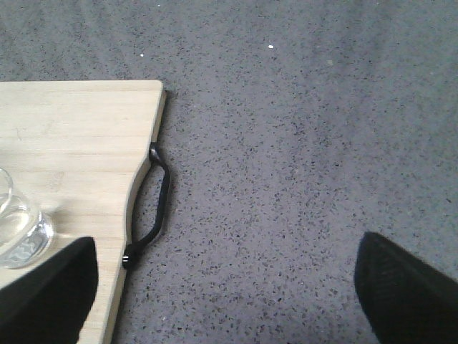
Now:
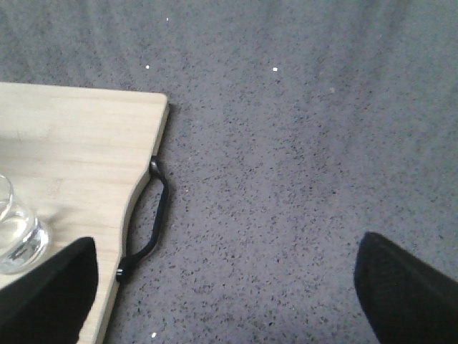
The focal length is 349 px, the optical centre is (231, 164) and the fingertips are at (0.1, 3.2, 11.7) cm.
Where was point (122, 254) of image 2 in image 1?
[127, 241]
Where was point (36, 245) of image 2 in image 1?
[41, 238]
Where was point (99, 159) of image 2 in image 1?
[98, 150]
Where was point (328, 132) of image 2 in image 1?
[328, 105]
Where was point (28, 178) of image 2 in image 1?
[29, 173]
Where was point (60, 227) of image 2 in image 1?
[64, 219]
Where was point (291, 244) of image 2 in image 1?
[296, 219]
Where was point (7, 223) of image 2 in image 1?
[10, 218]
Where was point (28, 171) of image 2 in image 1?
[28, 167]
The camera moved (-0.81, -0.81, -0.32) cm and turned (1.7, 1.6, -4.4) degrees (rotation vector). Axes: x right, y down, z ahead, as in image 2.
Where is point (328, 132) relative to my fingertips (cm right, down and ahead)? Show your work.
Match in image 1: (328, 105)
Lens distortion: small
Without the rotation = (328, 105) rotated by (-1.7, -1.6, 4.4) degrees = (321, 123)
Parallax in y = 123 - 132 = -9 px, too small to triangulate
Estimated depth ≈ 35.9 cm
Right of the camera = (x - centre x) × depth / focal length = (328 - 231) × 35.9 / 349 = 10.0 cm
Down from the camera = (y - centre y) × depth / focal length = (132 - 164) × 35.9 / 349 = -3.3 cm
From the fingertips = (right, down, depth) - fingertips = (10.0, -3.3, 35.9) - (0.1, 3.2, 11.7) = (9.9, -6.5, 24.2) cm
Would the fingertips close on that exact spot? no
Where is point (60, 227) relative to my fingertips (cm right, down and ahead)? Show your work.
Match in image 1: (64, 219)
Lens distortion: small
Without the rotation = (64, 219) rotated by (-1.7, -1.6, 4.4) degrees = (47, 217)
Parallax in x = 47 - 60 = -13 px
Pixels from centre = 47 - 231 = -184 px
Depth = (focal length × move right - pixels from centre × move ahead) / parallax = (349 × (-0.81) - (-184) × (-0.32)) / (-13) = (-282.69 - 58.88) / (-13) = -341.57 / (-13) = 26.3 cm
Right of the camera ≈ -12.7 cm
Down from the camera ≈ 4.7 cm
From the fingertips = (right, down, depth) - fingertips = (-12.7, 4.7, 26.3) - (0.1, 3.2, 11.7) = (-12.8, 1.5, 14.6) cm
Would the fingertips close on that exact spot? no
